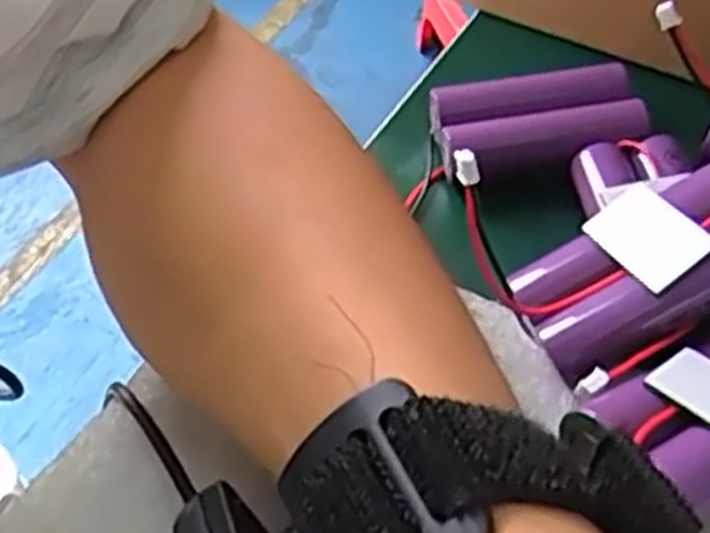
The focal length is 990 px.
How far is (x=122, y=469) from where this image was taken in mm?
252

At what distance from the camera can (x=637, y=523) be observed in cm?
17.0

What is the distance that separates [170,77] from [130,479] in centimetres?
10.2

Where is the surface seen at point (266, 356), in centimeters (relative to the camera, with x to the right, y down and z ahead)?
(-1.9, 1.8, 21.0)

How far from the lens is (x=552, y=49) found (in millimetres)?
372

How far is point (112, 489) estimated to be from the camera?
249 mm

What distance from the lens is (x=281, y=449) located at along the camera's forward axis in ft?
0.677

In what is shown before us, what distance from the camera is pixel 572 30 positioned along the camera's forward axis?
0.355m

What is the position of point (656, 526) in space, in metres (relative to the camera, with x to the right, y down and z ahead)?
(0.050, 0.043, 0.169)

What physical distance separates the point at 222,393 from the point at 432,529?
0.271 feet

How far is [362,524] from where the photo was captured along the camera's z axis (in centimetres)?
16.4

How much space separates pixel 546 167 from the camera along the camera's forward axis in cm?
31.3

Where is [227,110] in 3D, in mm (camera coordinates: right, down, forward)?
(-33, -41, 256)

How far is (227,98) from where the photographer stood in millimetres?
258
